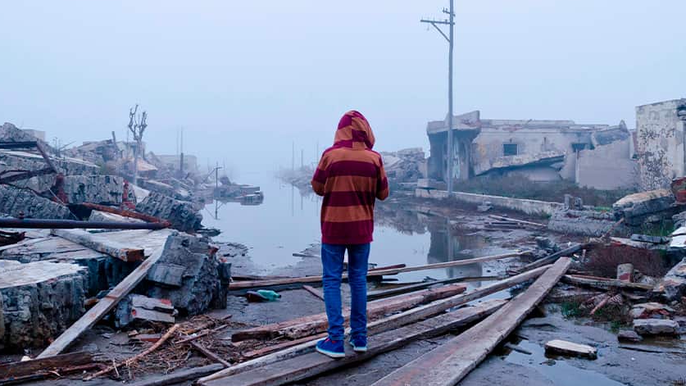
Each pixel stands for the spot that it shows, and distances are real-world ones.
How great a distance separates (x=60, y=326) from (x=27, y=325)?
29 centimetres

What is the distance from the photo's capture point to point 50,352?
392 cm

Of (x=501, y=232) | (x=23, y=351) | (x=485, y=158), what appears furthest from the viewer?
(x=485, y=158)

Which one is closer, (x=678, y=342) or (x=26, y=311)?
(x=26, y=311)

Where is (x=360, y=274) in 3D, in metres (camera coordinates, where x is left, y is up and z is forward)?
(-0.12, -0.57, 4.12)

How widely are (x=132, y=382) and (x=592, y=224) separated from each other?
11.9 metres

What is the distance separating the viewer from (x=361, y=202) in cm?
411

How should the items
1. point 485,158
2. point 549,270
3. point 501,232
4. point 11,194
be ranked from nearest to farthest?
point 549,270
point 11,194
point 501,232
point 485,158

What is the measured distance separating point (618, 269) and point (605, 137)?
88.7ft

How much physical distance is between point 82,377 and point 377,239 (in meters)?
11.7

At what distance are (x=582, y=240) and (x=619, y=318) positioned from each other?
6.44 metres

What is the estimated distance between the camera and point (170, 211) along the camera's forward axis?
12.9m

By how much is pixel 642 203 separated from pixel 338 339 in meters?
9.15

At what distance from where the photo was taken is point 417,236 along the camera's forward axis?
15.8 meters

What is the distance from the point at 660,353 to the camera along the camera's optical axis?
4.73 m

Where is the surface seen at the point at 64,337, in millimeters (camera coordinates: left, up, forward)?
(1983, -1026, 4190)

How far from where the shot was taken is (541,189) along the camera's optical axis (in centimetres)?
2357

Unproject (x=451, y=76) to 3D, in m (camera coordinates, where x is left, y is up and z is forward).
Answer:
(-5.34, 5.74, 28.52)

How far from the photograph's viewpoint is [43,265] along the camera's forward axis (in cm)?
510

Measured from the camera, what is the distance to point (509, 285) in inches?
297

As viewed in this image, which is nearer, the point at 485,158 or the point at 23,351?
the point at 23,351

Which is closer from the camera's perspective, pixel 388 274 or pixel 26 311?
pixel 26 311

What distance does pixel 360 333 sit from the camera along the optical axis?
4.14 m
